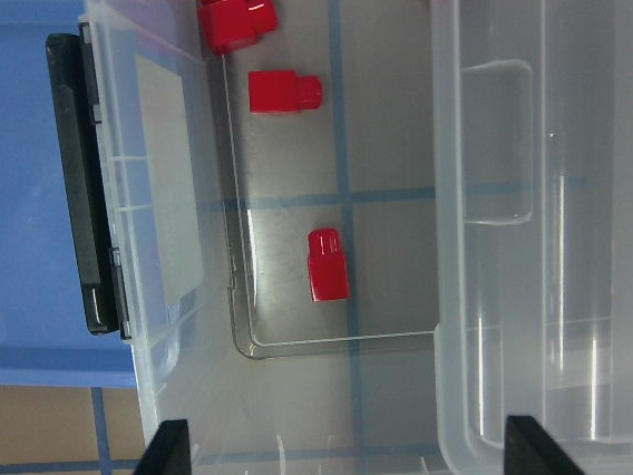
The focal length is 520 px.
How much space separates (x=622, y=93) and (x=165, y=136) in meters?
0.37

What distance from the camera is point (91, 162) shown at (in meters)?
0.30

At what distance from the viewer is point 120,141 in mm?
273

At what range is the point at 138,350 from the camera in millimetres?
290

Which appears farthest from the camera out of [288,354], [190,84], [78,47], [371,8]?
[288,354]

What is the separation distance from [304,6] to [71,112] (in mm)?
218

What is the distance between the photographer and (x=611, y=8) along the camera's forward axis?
0.42 metres

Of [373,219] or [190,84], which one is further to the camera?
[373,219]

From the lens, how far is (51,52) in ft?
0.95

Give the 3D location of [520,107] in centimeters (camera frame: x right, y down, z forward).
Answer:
(17.0, -10.8, 43.5)

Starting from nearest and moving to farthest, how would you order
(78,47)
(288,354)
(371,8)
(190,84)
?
(78,47) → (190,84) → (371,8) → (288,354)

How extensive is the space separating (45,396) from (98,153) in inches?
11.00

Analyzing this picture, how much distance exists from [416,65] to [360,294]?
0.20m

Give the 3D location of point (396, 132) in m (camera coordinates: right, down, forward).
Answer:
(0.067, -0.088, 0.436)

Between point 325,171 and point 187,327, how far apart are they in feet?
0.58

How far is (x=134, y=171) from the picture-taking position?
28.3cm

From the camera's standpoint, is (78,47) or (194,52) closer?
(78,47)

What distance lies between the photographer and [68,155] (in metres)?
0.30

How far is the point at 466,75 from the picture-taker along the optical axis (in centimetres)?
43.1

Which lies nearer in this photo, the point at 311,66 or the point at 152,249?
the point at 152,249

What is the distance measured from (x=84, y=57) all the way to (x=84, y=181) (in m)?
0.07

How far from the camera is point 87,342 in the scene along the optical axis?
45.8 cm

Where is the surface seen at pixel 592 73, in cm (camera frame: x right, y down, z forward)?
(22.7, -13.5, 43.1)
